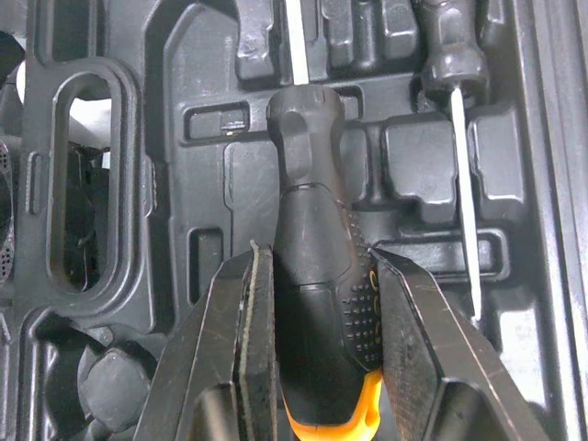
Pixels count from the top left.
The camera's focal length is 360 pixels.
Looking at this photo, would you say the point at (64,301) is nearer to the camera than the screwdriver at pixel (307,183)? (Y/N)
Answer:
N
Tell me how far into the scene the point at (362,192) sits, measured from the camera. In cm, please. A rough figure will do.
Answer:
12cm
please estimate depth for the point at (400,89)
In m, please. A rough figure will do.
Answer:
0.13m
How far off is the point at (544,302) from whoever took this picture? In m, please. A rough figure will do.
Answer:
0.10m
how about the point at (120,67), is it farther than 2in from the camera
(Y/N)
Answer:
Y
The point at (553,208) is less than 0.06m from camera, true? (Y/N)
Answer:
N
